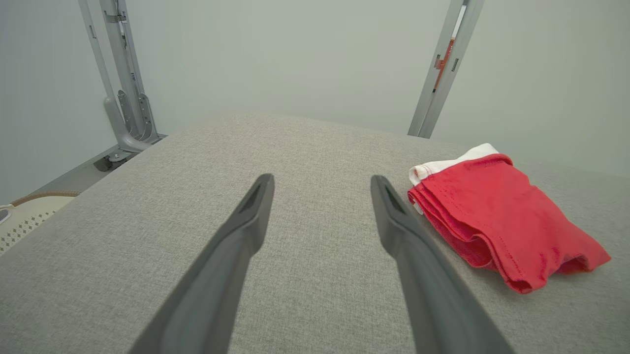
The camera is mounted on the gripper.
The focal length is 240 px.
The distance from the camera to point column 141, row 249 comes out to 21.9 cm.
Comparing how far point column 158, row 40 and point column 558, row 80 are from the camera, the nearer is point column 558, row 80.
Comparing point column 449, row 19 with point column 521, row 308, the object at greater depth is point column 449, row 19.
